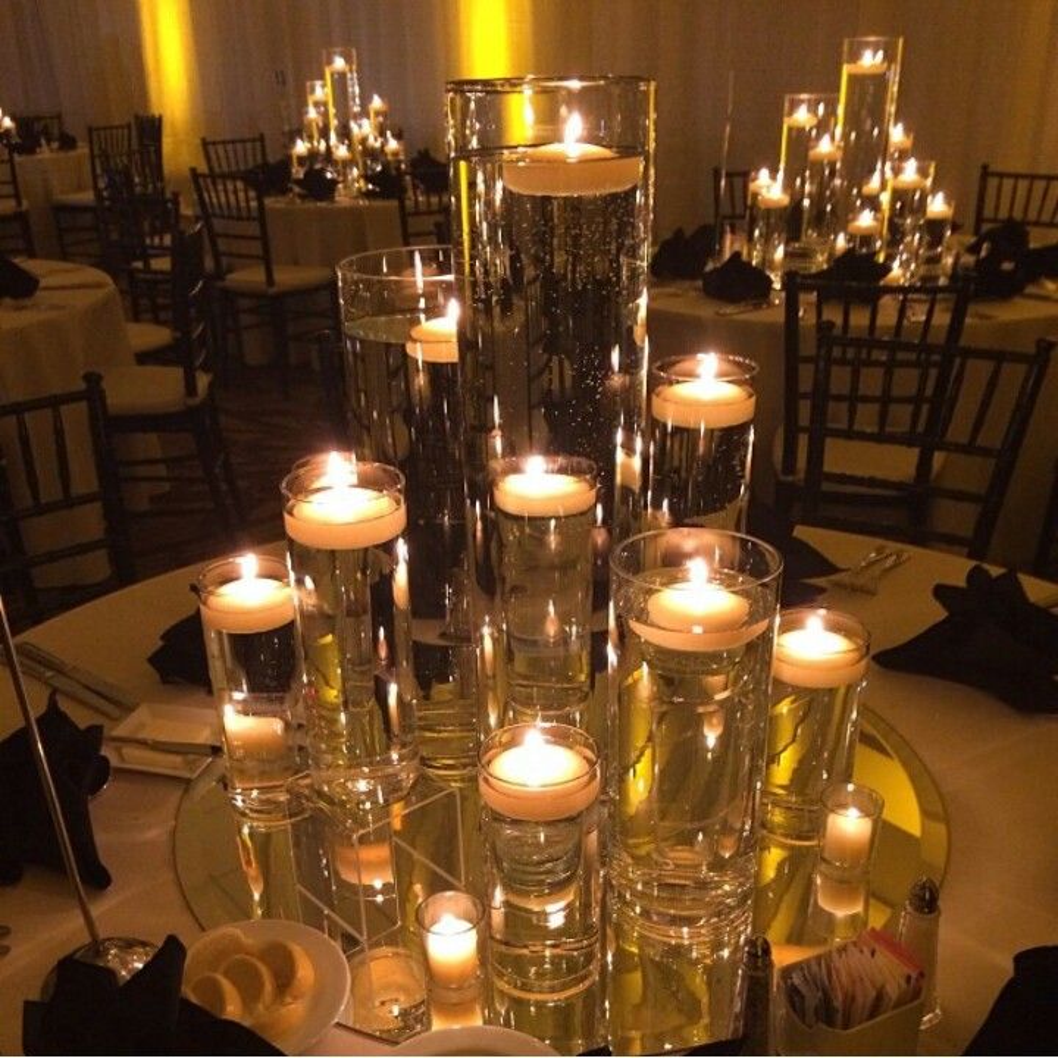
(1) How far off is the salt shaker near 923,939 from whoever took this picture? Roughly is fine. Tell me briefly.
Solution: About 1.12 metres.
(2) From end to end, how long is the salt shaker near 923,939? Roughly is fine. Tell me briefly.
Solution: Somewhere around 0.10 metres.
